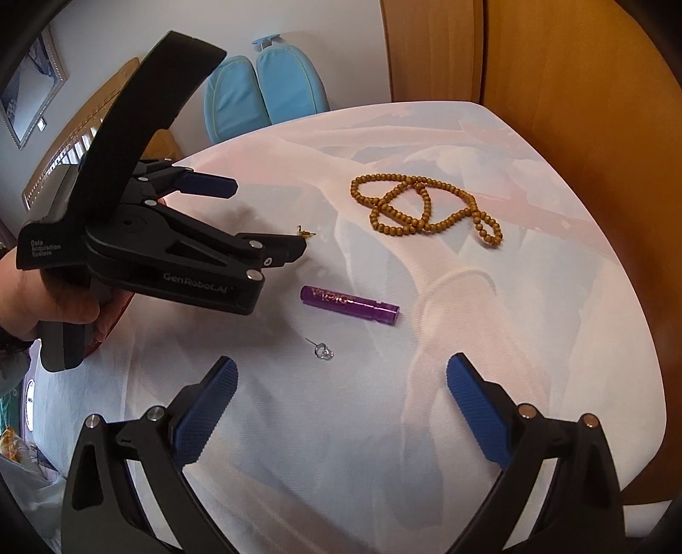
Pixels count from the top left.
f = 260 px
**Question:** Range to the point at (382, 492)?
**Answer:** 100 millimetres

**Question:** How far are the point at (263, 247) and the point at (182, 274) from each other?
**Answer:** 44 millimetres

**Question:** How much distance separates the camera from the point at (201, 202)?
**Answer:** 252 millimetres

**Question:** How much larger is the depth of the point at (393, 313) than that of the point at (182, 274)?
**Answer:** 54 millimetres

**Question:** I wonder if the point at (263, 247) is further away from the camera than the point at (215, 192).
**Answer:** no

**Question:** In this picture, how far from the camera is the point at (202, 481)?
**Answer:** 109 millimetres

